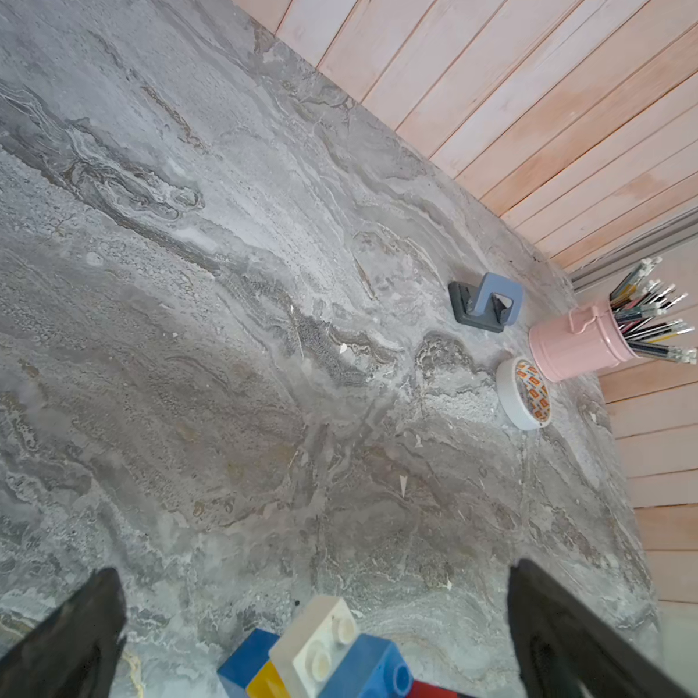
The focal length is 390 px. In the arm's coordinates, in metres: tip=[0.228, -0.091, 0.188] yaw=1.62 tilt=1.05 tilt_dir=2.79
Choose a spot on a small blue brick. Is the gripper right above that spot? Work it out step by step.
Small blue brick: at (247, 660)
Where the gripper would land: (143, 570)
Error right in the image ≈ 0.063 m
Error up in the image ≈ -0.044 m
Image right, in the arm's axes = (cos(yaw), sin(yaw)) = (cos(1.62), sin(1.62)) = (-0.049, 0.999)
Image up, in the arm's axes = (-sin(yaw), cos(yaw)) = (-0.999, -0.049)
Move = error right · image right + error up · image up = 0.063 · (-0.049, 0.999) + (-0.044) · (-0.999, -0.049) = (0.041, 0.065) m
New position = tip + move = (0.228, -0.091) + (0.041, 0.065) = (0.269, -0.026) m
Length of the move = √(0.041² + 0.065²) = 0.077 m
Lined up (within 0.02 m)? 0.077 ≥ 0.02, so no
